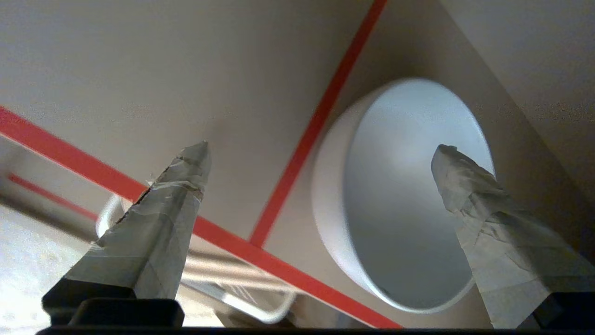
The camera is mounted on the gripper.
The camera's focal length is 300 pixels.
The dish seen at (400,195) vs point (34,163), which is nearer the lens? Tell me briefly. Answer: That would be the dish seen at (400,195).
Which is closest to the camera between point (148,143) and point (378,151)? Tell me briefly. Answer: Point (148,143), by the look of it.
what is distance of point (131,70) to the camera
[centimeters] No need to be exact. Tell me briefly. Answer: Estimated at 14 cm.
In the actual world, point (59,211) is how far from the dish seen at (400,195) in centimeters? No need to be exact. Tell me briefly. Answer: They're about 49 cm apart.
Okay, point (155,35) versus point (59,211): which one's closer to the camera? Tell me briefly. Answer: Point (155,35) is closer.
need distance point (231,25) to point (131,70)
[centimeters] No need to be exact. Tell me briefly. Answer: Around 6 cm, point to point.
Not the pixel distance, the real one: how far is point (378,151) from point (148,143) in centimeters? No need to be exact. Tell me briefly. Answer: Roughly 13 cm.
